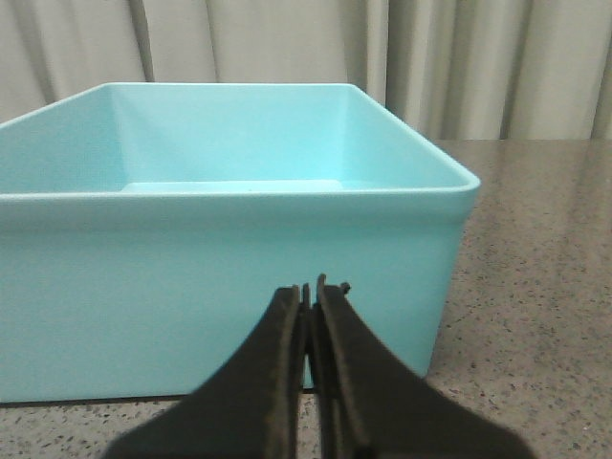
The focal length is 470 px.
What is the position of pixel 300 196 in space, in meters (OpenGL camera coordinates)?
(-0.002, 0.004, -0.170)

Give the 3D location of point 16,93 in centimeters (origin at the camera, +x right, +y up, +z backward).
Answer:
(-38.0, 15.1, -62.0)

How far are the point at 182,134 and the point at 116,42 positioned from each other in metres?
0.225

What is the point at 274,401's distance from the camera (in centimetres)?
6.7

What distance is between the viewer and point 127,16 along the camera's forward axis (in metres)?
0.588

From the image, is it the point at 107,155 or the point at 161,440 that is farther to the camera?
the point at 107,155

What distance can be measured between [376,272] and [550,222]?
28.4cm

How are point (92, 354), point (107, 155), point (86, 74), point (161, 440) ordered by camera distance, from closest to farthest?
1. point (161, 440)
2. point (92, 354)
3. point (107, 155)
4. point (86, 74)

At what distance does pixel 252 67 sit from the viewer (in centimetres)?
63.9

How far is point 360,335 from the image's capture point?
0.303ft

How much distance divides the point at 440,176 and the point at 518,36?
0.547 meters

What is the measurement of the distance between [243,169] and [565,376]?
336mm

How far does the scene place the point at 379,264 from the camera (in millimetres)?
187

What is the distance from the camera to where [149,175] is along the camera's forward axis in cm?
47.2

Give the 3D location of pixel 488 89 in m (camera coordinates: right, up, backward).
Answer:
(0.256, 0.168, -0.666)

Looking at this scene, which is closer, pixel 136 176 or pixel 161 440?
pixel 161 440

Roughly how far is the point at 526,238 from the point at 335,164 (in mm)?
193

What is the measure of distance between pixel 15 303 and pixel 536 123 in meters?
0.706

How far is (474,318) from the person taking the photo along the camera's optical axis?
0.273 metres

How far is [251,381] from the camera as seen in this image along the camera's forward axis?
0.074m

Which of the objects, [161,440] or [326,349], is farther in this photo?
[326,349]

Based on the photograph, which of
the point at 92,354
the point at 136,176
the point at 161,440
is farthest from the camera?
the point at 136,176

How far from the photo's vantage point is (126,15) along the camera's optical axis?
23.10 inches
